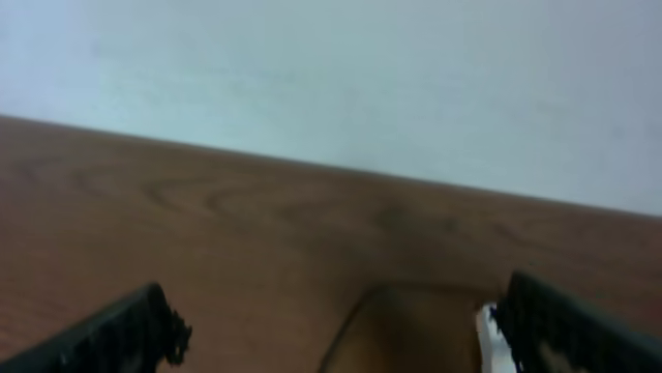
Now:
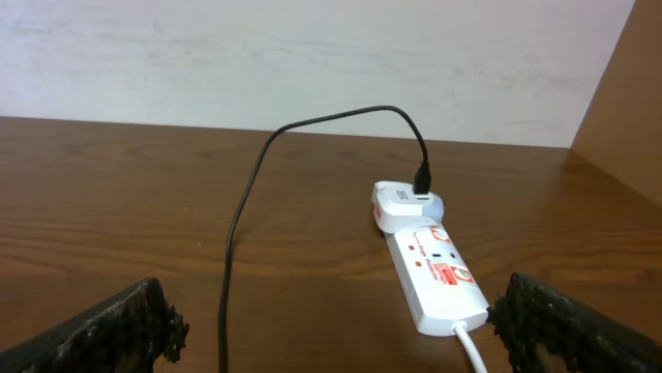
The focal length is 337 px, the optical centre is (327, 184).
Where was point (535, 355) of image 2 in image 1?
on the gripper
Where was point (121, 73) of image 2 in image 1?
[203, 100]
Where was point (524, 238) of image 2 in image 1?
out of view
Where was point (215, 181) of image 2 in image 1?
[299, 264]
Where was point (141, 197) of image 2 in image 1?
[223, 284]
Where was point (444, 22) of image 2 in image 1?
[622, 75]
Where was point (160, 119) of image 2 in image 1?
[241, 147]
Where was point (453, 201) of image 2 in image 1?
hidden
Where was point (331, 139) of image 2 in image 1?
[429, 193]
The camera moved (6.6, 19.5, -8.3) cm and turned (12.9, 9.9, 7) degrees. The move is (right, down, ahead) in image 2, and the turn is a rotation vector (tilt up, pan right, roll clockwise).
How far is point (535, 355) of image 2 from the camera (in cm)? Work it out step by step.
In image 1: it moves with the camera, so can't triangulate
Depth by eye ~ 7.5 cm
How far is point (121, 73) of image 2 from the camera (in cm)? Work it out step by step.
In image 1: (203, 100)
Lens distortion: small
Without the rotation = (203, 100) rotated by (-12.9, -9.9, -7) degrees = (131, 194)
Shift in y = 194 - 73 = 121 px
Pixels from centre = 194 - 184 = 10 px
Depth = (focal length * move down - pixels from centre * move ahead) / shift = (337 * 19.5 - 10 * (-8.3)) / 121 = (6571.5 - (-83)) / 121 = 6654.5 / 121 = 55.0 cm
